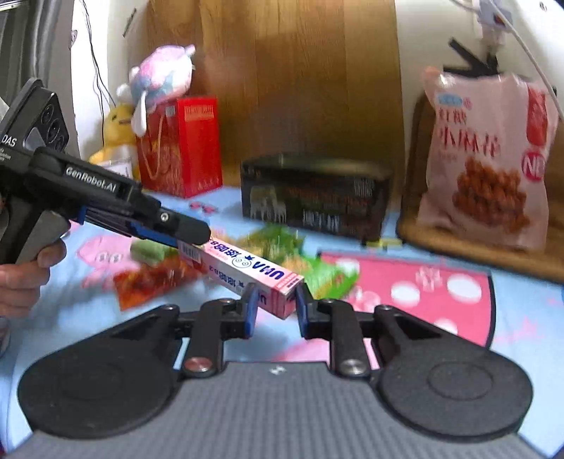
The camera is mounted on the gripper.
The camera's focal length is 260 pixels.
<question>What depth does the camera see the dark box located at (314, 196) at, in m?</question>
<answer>~0.322 m.</answer>
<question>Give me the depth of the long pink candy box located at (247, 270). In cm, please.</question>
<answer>~15.2 cm.</answer>
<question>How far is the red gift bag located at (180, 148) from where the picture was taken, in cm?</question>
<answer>~45.0 cm.</answer>
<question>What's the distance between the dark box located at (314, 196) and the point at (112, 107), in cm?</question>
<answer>~83.9 cm.</answer>
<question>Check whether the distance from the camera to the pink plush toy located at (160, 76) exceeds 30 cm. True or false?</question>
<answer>True.</answer>
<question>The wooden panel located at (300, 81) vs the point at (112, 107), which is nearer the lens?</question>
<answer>The wooden panel located at (300, 81).</answer>
